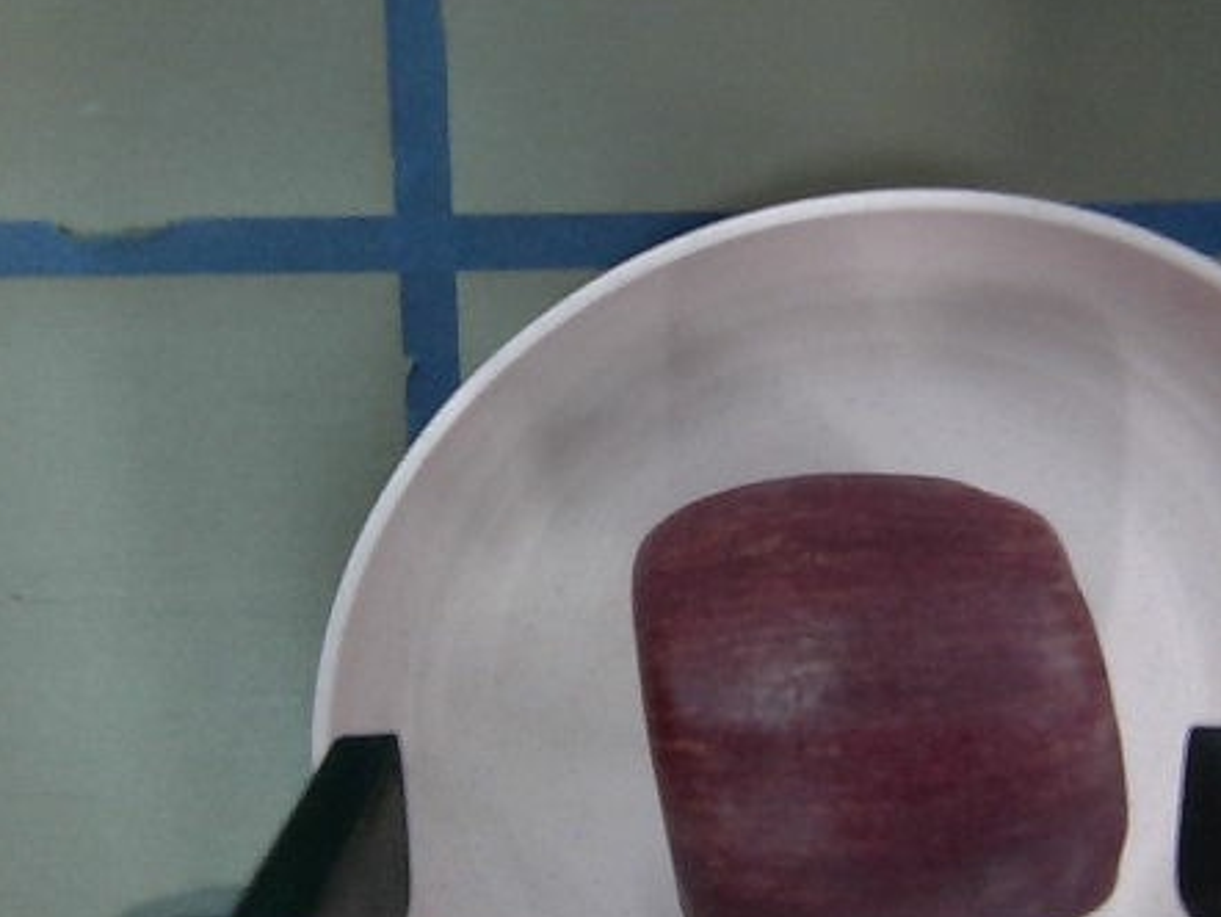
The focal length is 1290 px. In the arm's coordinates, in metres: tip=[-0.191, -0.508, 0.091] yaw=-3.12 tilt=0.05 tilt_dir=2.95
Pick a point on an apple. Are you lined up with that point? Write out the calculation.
Apple: pixel (874, 769)
Going straight down, the gripper lands at: (787, 762)
Offset right in the picture ≈ 0.011 m
Offset up in the picture ≈ -0.001 m
Picture right, in the arm's axes = (cos(yaw), sin(yaw)) = (cos(-3.12), sin(-3.12)) = (-1.000, -0.022)
Picture up, in the arm's axes = (-sin(yaw), cos(yaw)) = (0.022, -1.000)
Move = offset right * picture right + offset up * picture up = 0.011 * (-1.000, -0.022) + (-0.001) * (0.022, -1.000) = (-0.011, 0.001) m
Goal = tip + move = (-0.191, -0.508) + (-0.011, 0.001) = (-0.202, -0.507) m
Distance to move = sqrt((-0.011)^2 + 0.001^2) = 0.011 m
Lined up (within 0.02 m)? 0.011 < 0.02, so yes
